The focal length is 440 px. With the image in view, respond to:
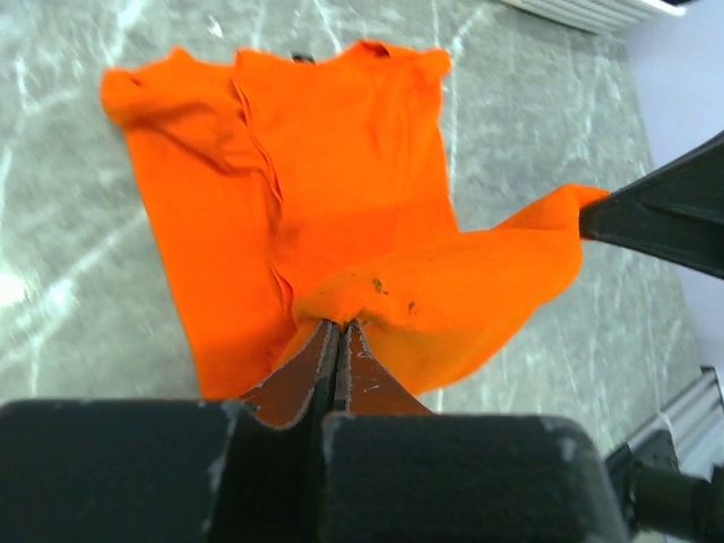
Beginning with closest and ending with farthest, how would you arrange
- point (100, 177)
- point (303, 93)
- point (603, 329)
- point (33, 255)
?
point (33, 255)
point (100, 177)
point (303, 93)
point (603, 329)

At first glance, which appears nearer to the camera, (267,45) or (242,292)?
(242,292)

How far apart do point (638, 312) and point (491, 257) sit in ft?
1.503

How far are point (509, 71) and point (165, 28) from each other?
0.335m

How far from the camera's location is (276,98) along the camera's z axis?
10.95 inches

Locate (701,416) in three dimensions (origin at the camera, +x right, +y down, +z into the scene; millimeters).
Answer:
(463, 193, 594)

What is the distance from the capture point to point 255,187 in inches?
10.70

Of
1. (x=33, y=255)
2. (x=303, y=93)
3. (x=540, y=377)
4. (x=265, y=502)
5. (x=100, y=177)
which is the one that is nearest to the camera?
(x=265, y=502)

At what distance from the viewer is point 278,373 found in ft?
0.311

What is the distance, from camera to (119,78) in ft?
0.734

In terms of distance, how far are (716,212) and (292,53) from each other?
0.875 feet

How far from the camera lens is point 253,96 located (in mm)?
266

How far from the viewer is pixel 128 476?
0.100 feet

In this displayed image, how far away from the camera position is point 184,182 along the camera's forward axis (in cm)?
25.0

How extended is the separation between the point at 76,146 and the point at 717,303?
760mm

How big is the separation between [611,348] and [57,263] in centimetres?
51.7

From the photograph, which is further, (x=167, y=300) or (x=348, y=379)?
(x=167, y=300)

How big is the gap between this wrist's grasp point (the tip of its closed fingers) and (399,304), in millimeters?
22

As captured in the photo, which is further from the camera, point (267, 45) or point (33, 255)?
point (267, 45)

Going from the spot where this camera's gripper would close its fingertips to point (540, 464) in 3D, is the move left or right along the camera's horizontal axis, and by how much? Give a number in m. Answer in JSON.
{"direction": "right", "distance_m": 0.019}

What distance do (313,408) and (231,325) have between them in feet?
0.629

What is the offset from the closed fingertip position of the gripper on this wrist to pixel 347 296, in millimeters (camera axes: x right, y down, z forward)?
(2, -10, -2)

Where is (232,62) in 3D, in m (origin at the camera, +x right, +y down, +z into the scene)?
(-0.082, -0.135, 0.281)

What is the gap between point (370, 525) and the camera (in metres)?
0.029

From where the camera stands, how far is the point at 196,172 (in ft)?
0.834

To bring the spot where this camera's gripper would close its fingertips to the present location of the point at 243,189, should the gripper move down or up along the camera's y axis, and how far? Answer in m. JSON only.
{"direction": "up", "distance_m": 0.069}

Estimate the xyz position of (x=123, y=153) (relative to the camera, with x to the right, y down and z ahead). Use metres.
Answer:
(-0.129, -0.066, 0.240)
